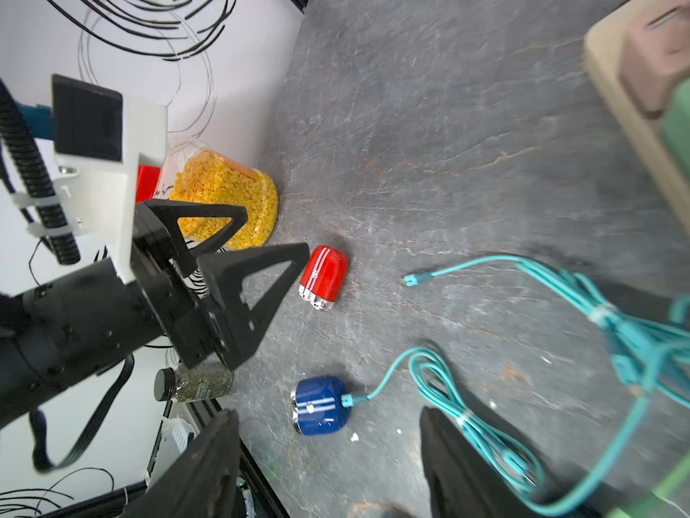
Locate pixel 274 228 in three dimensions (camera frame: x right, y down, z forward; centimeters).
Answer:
(-11.7, -4.7, 47.3)

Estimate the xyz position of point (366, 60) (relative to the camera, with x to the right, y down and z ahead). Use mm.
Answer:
(28, -257, 404)

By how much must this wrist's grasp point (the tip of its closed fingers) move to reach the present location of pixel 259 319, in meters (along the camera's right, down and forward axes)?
(-0.050, -0.014, 0.088)

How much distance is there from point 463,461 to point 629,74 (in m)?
0.24

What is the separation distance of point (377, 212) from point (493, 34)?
0.20m

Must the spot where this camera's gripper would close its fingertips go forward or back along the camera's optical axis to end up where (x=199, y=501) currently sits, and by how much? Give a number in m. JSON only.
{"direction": "back", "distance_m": 0.029}

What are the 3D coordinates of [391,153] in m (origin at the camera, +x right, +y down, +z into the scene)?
(0.055, -0.118, 0.350)

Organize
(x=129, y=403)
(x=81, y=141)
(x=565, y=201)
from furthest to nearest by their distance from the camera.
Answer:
(x=129, y=403)
(x=565, y=201)
(x=81, y=141)

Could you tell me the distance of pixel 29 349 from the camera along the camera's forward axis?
5.28 inches

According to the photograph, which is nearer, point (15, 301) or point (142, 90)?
point (15, 301)

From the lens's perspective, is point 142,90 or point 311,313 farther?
point 142,90

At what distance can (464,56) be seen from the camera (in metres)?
0.31

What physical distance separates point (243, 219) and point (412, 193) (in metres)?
0.18

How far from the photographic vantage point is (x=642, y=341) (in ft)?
0.57

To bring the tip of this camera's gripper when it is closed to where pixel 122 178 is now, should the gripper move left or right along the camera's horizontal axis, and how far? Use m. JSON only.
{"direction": "left", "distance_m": 0.109}

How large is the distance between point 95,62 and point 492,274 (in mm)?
581

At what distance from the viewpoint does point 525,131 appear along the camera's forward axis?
0.27 meters

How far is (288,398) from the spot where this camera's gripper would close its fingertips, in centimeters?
32.7

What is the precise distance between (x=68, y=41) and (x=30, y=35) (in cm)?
3.7

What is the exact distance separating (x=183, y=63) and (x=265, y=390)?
51.6 centimetres

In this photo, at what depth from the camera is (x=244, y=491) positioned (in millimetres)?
386

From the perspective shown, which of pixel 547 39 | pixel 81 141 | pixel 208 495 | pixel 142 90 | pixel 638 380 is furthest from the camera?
pixel 142 90

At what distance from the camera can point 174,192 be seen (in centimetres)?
43.6

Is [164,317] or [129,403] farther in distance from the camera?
[129,403]

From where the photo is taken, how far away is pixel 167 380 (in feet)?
1.32

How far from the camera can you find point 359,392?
1.059ft

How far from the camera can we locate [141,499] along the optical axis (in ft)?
0.19
